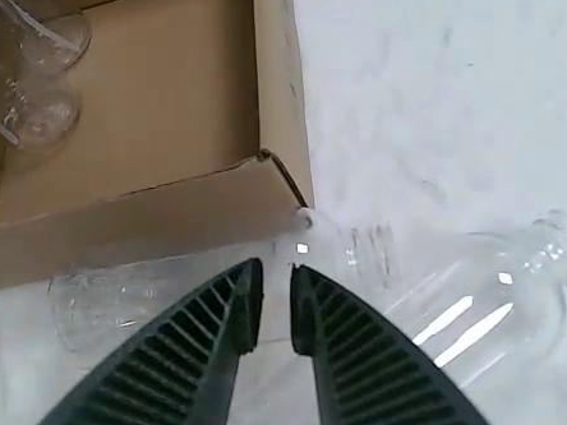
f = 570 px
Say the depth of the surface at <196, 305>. About 12.2 cm from the camera.
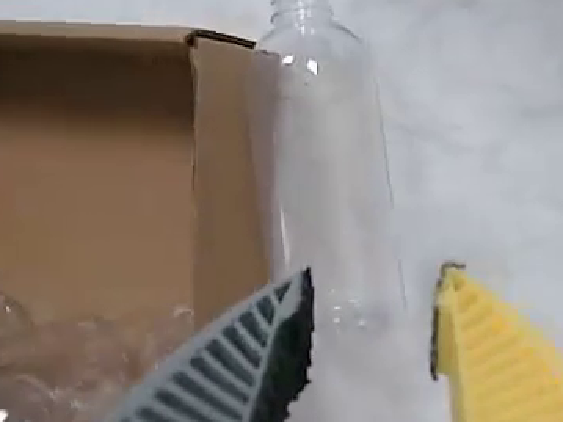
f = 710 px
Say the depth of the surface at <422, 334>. About 24.0 cm from the camera.
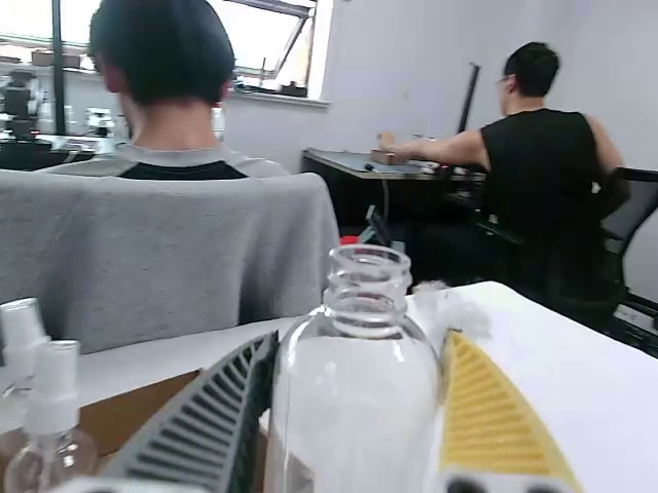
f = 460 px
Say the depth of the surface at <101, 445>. About 34.6 cm from the camera.
